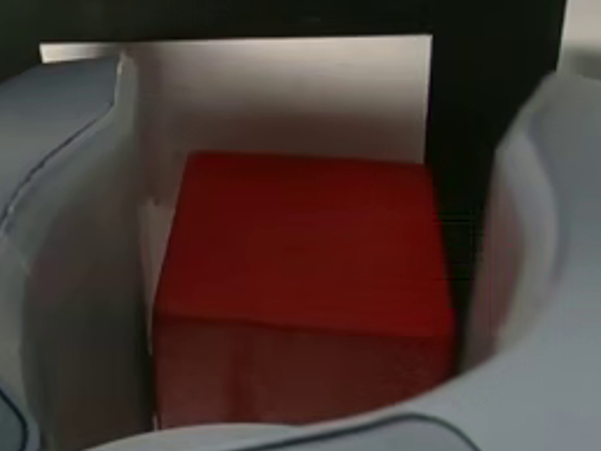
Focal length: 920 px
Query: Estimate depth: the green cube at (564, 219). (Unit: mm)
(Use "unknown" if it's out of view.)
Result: unknown
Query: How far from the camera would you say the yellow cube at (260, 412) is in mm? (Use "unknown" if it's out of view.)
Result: unknown
